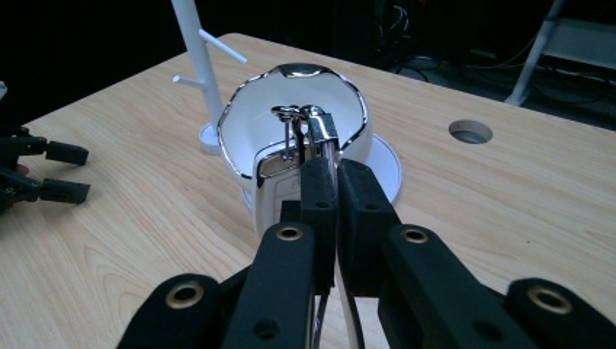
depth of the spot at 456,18 Depth: 143.2 centimetres.
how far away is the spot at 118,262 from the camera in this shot It's roughly 28.9 centimetres from the lens.
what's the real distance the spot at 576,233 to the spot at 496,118 About 17.4 centimetres, straight-line.
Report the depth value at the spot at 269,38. Somewhere near 155.2 centimetres.
